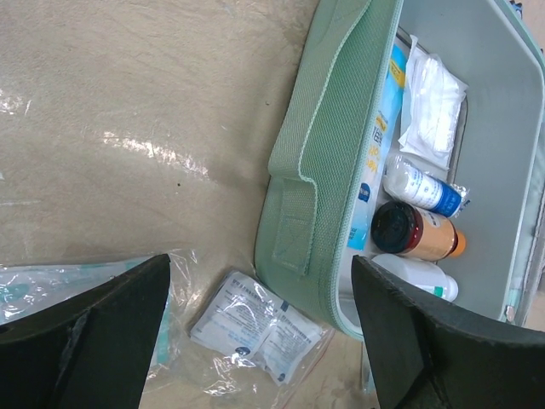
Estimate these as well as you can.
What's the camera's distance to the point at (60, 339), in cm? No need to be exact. About 7 cm.
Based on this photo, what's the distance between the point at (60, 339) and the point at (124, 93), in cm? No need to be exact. About 15 cm.
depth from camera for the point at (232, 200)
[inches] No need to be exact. About 9 in.
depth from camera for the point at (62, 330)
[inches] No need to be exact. About 3 in.
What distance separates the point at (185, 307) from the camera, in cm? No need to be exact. About 21 cm.
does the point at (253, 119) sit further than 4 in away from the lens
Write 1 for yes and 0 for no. 1
